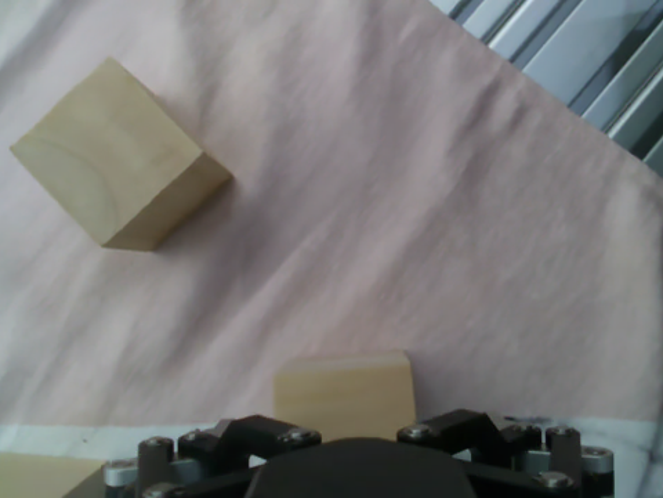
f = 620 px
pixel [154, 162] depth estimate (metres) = 0.274
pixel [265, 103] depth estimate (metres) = 0.333
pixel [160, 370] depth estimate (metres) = 0.329
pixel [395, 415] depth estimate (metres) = 0.267
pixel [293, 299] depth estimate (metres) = 0.328
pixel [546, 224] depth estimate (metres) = 0.322
